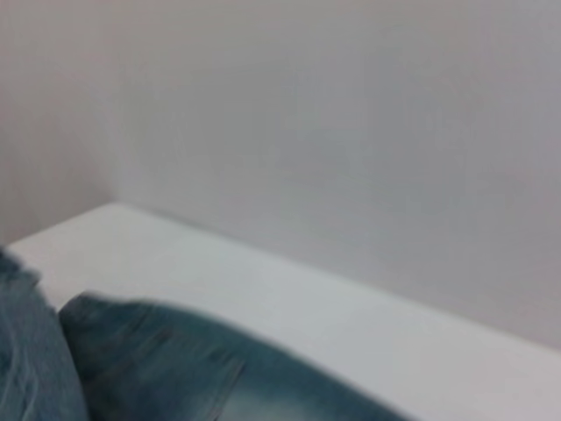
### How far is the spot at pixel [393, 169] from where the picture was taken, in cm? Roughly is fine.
~46 cm

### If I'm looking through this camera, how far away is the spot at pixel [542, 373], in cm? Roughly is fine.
~40 cm

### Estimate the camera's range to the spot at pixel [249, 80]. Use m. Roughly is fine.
~0.54 m

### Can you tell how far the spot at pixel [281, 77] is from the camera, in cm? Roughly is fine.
~51 cm

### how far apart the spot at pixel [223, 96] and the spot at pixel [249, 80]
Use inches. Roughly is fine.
~2 in

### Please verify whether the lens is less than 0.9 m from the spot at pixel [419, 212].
yes

